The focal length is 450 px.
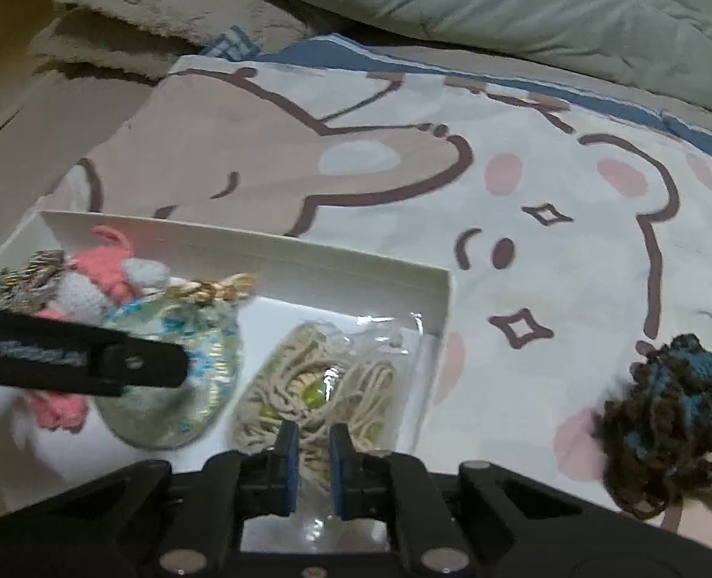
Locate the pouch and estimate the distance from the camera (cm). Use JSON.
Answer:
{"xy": [168, 418], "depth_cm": 19.5}

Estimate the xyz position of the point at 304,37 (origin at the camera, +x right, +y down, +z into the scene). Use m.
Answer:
(-0.064, -0.355, 0.555)

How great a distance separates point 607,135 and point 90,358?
409mm

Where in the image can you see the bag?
(320, 381)

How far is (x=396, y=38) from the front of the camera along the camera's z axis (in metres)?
0.55

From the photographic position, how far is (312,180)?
33.9 cm

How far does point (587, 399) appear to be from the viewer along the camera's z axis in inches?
7.98

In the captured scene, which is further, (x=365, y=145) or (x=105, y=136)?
(x=105, y=136)

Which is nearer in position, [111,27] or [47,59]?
[111,27]

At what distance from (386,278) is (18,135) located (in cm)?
61.3

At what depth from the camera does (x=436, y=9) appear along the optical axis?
1.591 ft

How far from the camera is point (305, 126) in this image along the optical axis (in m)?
0.39

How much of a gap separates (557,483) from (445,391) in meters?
0.07

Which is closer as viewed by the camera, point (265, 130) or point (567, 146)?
point (567, 146)

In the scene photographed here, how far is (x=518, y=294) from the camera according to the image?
0.817 feet

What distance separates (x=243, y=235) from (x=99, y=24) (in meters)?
0.59

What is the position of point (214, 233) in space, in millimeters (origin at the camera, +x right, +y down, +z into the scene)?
(-80, -33, 245)

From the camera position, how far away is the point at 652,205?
0.29m

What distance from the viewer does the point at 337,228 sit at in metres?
0.30

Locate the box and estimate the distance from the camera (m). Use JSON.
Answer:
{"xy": [308, 267], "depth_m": 0.240}
